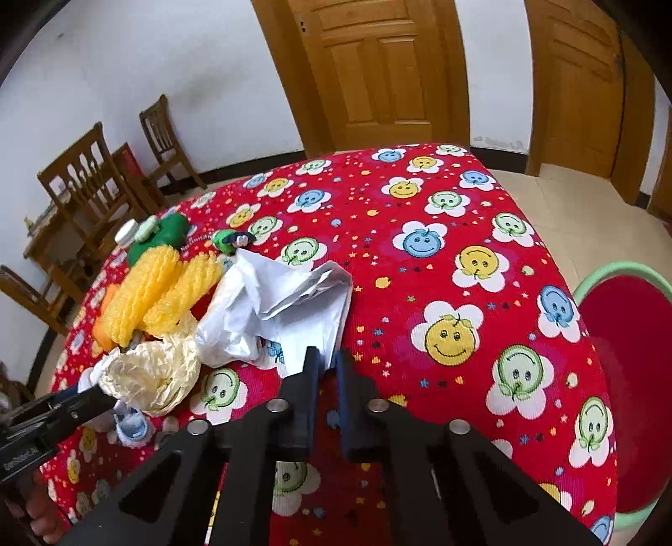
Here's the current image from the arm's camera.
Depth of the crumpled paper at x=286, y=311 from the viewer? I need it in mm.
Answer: Around 139 mm
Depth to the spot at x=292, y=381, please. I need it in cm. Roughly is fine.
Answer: Around 10 cm
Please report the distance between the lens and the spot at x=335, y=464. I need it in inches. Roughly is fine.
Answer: Around 4 in
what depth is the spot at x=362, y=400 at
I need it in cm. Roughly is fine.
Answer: Around 8 cm
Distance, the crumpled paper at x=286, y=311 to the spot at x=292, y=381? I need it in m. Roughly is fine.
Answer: Around 0.05 m
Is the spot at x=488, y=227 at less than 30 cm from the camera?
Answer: Yes
